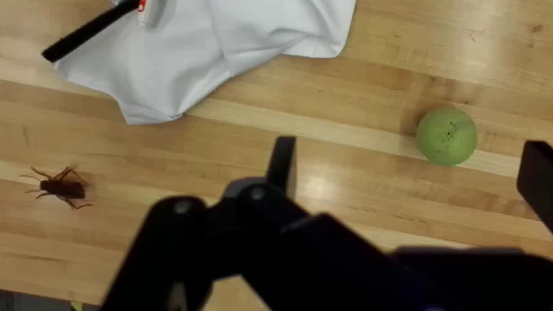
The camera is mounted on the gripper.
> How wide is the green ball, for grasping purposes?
about 2.6 inches
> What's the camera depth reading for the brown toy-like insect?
about 19.2 inches
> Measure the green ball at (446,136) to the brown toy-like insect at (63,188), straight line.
about 17.8 inches
